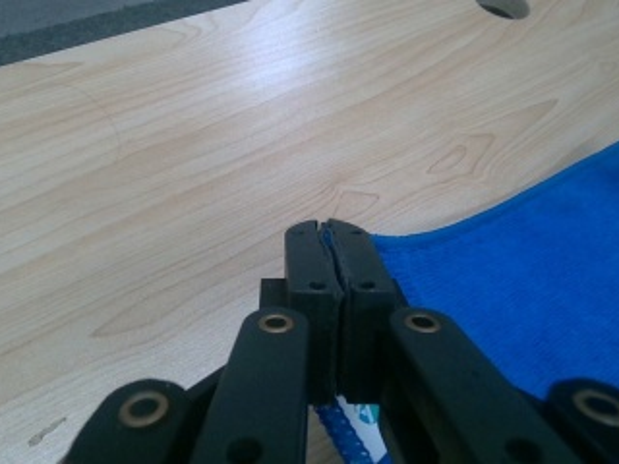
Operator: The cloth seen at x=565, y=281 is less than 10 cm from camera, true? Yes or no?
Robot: No.
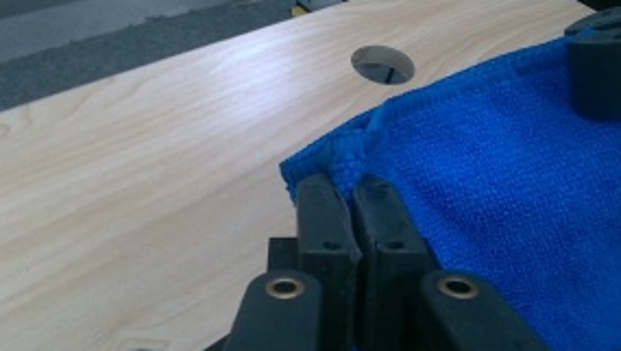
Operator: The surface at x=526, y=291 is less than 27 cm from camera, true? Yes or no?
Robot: Yes.
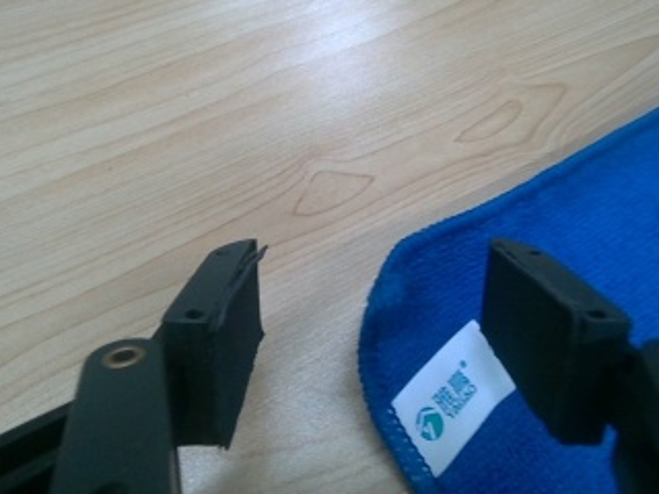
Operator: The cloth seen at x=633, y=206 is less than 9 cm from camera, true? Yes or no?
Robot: No.
